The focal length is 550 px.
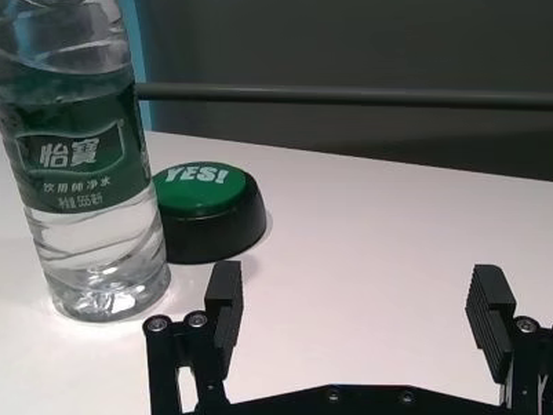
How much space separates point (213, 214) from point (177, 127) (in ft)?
2.426

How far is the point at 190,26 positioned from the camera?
93.9 cm

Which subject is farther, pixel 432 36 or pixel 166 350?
pixel 432 36

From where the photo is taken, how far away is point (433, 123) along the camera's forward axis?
35.86 inches

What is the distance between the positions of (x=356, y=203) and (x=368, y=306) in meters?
0.116

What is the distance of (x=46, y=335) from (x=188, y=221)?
3.72 inches

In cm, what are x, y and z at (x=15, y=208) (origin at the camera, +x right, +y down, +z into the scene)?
(-18.6, 0.1, 40.4)

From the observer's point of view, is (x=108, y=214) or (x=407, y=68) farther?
(x=407, y=68)

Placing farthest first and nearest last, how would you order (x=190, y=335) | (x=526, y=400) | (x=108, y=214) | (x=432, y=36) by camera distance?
1. (x=432, y=36)
2. (x=108, y=214)
3. (x=190, y=335)
4. (x=526, y=400)

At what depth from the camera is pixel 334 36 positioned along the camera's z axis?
88.5 centimetres

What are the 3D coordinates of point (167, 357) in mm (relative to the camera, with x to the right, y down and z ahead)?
(-27, 37, 137)

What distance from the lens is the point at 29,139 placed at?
0.241 metres

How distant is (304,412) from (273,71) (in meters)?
0.877

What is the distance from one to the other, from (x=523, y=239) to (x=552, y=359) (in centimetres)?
23.2

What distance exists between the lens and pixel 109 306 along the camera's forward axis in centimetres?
28.9

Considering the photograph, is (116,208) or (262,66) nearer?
(116,208)

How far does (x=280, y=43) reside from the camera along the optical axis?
0.912 meters

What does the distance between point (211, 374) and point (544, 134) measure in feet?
2.865

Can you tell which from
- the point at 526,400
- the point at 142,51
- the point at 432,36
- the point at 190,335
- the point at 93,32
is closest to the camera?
the point at 526,400

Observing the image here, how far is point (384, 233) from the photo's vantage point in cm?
35.6

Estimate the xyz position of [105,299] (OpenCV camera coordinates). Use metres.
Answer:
(-0.088, 0.048, 0.288)

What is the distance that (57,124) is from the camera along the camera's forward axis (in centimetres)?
23.7

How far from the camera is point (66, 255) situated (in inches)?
10.85
